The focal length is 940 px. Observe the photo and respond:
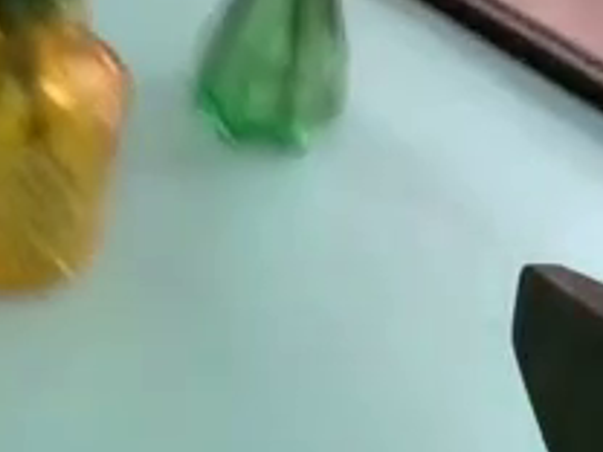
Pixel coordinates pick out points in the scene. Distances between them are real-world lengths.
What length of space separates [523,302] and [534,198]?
1.035ft

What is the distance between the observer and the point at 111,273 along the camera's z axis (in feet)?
1.12

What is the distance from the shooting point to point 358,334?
348mm

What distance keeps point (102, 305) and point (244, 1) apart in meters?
0.13

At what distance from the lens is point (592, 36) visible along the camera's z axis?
2.18 meters

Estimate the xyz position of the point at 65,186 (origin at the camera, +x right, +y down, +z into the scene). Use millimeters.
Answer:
(-75, -12, 292)

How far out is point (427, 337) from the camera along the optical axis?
0.35 metres

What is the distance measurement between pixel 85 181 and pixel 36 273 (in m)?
0.04

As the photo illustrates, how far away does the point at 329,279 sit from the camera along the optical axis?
1.190 feet

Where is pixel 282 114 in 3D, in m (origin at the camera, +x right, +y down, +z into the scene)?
(-0.009, -0.047, 0.393)

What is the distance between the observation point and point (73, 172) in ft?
0.95

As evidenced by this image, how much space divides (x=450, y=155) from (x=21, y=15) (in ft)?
0.73

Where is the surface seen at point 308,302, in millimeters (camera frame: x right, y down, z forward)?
(1, 28, 353)

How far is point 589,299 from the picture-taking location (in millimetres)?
100

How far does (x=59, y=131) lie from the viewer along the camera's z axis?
0.920 feet

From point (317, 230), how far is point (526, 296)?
27.0 cm

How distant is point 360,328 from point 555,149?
150 millimetres

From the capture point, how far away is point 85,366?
0.31 metres
